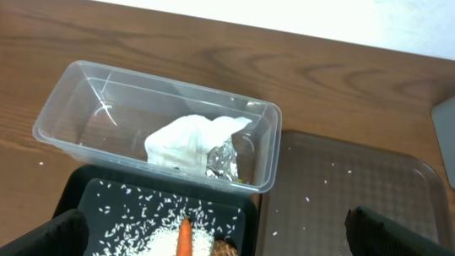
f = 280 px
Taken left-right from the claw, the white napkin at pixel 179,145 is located 6.1 cm left.
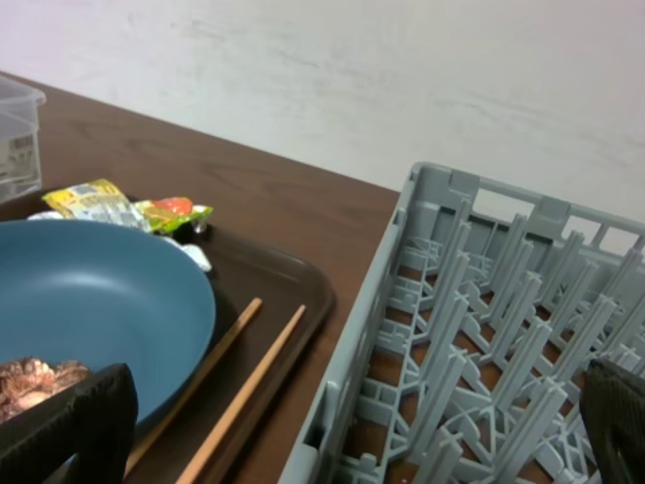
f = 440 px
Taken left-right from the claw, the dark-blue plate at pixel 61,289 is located 21.8 cm left.
